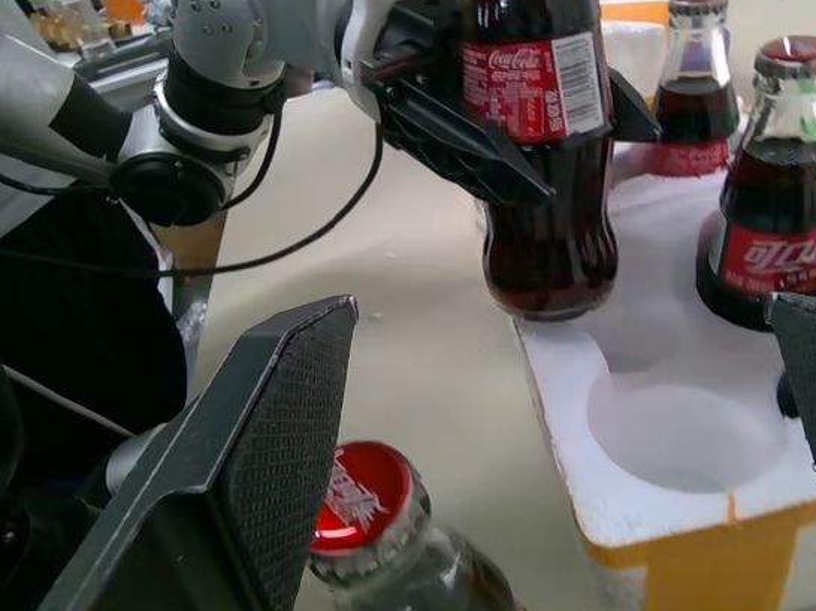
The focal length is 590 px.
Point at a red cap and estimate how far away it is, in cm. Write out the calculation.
Pixel: (369, 484)
Edge pixels: (352, 550), (382, 444)
Apparent size = √((382 − 352)² + (550 − 444)²) = 110 px
Actual size ≈ 2.3 cm
Distance = focal length × actual size ÷ apparent size = 590 × 2.3 ÷ 110 = 12.3 cm
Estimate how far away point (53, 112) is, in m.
0.338
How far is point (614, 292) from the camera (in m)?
0.297
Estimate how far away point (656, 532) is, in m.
0.177
